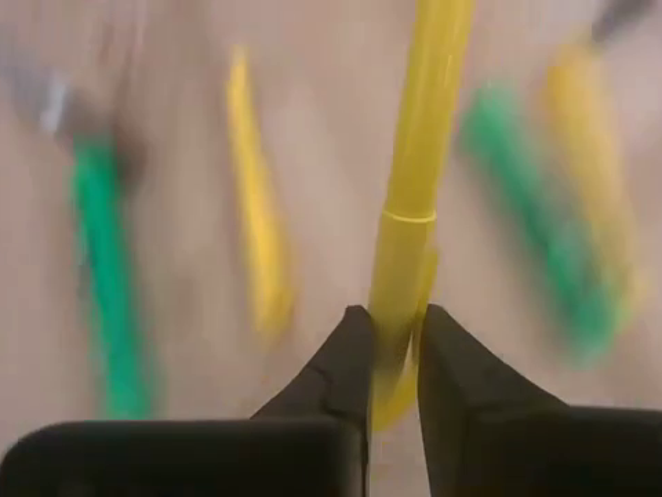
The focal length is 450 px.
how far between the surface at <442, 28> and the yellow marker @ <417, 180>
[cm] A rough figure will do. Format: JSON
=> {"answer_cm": 3}
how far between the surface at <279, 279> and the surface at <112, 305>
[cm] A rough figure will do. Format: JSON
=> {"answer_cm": 7}
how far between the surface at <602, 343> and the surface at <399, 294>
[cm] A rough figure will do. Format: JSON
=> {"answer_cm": 14}
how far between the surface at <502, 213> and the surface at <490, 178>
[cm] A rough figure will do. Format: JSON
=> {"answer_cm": 2}
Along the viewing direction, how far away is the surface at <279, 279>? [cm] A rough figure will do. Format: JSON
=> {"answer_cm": 20}
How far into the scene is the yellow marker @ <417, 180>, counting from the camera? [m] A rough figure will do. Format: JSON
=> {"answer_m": 0.09}
